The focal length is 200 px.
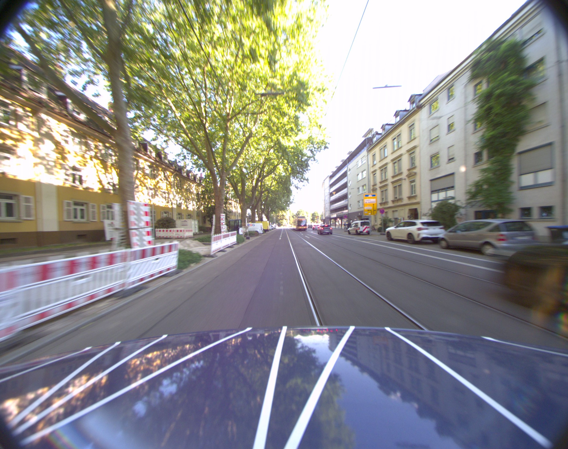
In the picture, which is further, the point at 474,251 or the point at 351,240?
the point at 351,240

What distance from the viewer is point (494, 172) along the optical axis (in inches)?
560

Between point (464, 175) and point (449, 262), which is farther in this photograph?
point (464, 175)

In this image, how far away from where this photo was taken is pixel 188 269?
312 inches

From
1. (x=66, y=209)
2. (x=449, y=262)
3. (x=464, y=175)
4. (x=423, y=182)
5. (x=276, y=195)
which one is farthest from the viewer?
(x=276, y=195)

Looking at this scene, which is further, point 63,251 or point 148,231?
point 63,251

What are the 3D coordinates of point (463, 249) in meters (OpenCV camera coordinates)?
(8.88, 1.11, 9.93)

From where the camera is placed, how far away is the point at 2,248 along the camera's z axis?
1206 cm

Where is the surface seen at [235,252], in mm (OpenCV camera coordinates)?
(-3243, 1671, 12940)

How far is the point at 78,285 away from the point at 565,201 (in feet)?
68.0

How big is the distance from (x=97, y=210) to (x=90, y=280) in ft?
64.7

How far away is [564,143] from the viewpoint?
11.0 meters

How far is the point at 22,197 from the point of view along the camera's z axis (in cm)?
1300

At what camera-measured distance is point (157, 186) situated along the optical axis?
2693 cm

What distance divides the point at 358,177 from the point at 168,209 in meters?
35.6

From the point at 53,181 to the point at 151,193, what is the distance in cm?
1179

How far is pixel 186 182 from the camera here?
36035 millimetres

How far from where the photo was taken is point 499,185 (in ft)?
44.6

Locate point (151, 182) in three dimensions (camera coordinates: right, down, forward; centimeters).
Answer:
(-1728, -568, 2578)

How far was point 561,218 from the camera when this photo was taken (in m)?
11.0

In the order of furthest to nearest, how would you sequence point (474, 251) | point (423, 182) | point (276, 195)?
1. point (276, 195)
2. point (423, 182)
3. point (474, 251)

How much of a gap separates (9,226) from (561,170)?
3269 centimetres

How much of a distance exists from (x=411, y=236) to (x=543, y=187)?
759 centimetres
